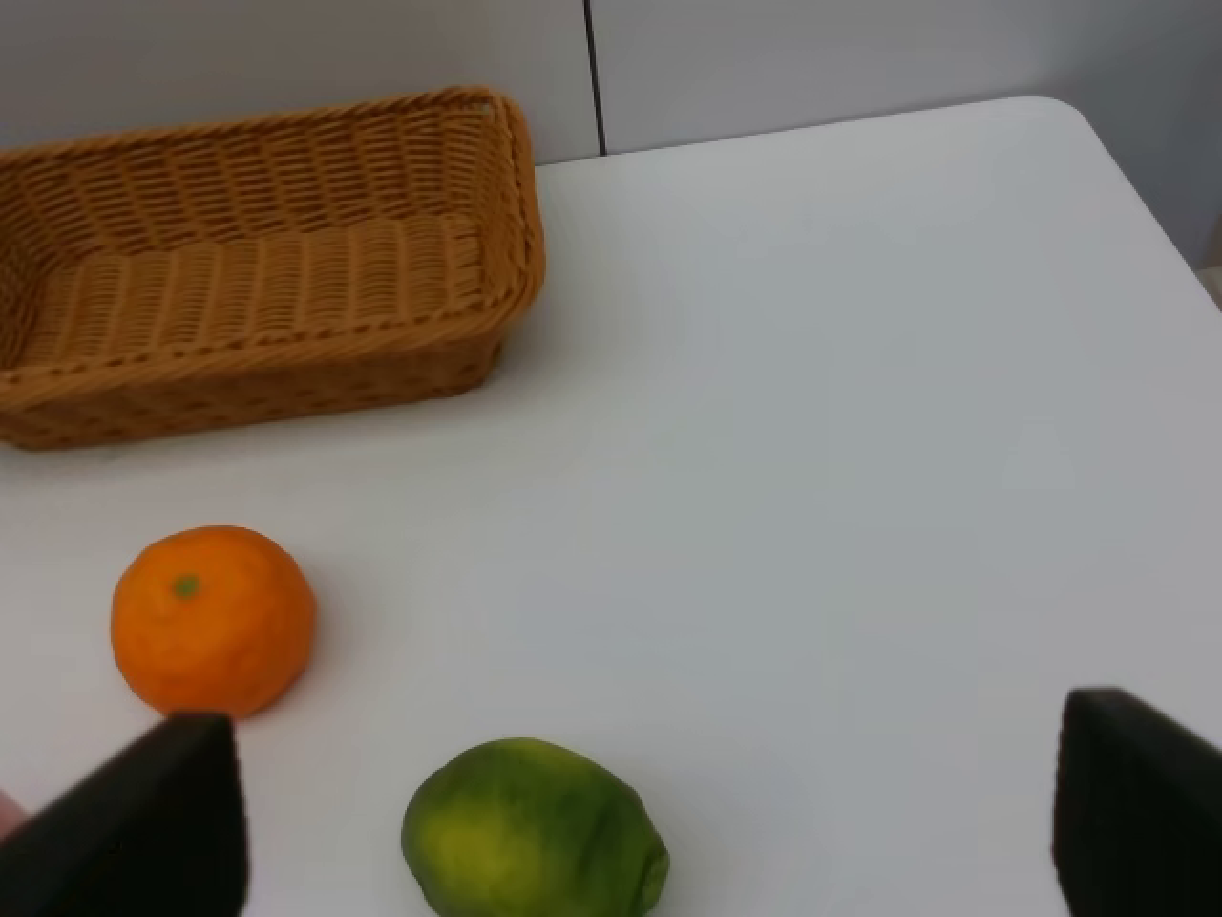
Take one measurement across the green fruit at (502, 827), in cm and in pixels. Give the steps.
True size ≈ 7.6 cm
Edge pixels: (403, 827), (653, 827)
Size in the image = 653 - 403 = 250 px
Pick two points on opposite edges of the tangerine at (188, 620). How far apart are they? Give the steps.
True size ≈ 7.2 cm
Edge pixels: (112, 616), (316, 627)
Size in the image = √((316 - 112)² + (627 - 616)²) = 204 px
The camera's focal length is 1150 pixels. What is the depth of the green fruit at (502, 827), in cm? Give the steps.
Distance from the camera = focal length · true size / size in the image = 1150 · 7.6 / 250 = 35.0 cm
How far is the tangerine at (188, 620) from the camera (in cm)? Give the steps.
Distance from the camera = focal length · true size / size in the image = 1150 · 7.2 / 204 = 40.6 cm
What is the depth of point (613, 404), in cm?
53.2
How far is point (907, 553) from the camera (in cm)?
45.3
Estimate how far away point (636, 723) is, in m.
0.413
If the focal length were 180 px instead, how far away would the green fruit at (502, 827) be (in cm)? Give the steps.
Distance from the camera = focal length · true size / size in the image = 180 · 7.6 / 250 = 5.5 cm
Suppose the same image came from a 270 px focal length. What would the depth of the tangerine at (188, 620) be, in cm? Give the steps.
Distance from the camera = focal length · true size / size in the image = 270 · 7.2 / 204 = 9.5 cm
